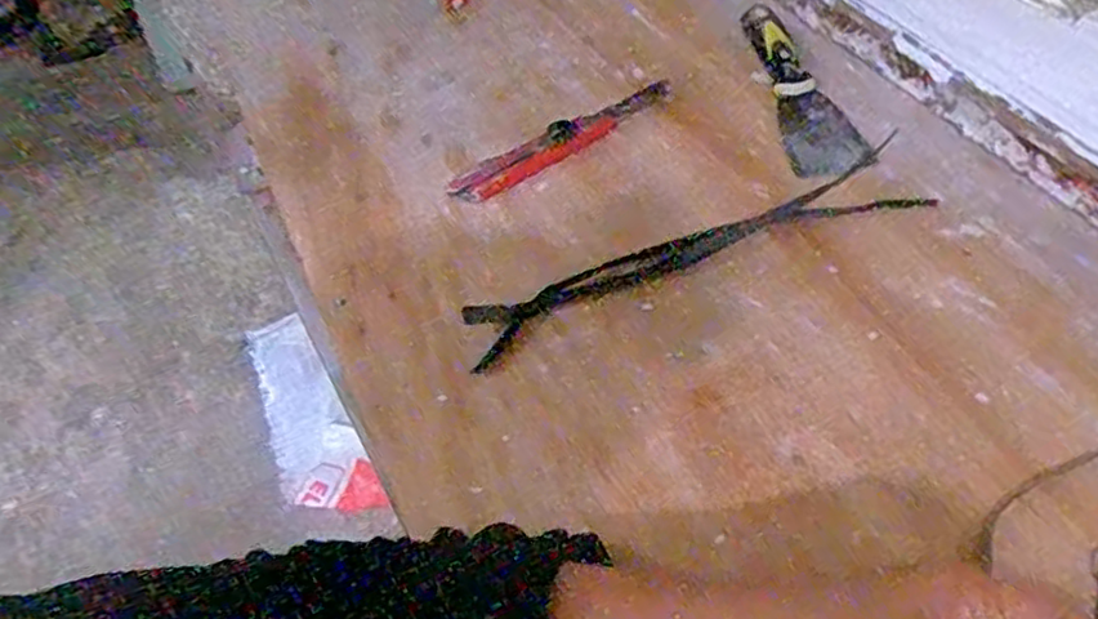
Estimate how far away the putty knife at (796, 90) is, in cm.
62.2
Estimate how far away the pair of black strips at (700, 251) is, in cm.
52.7
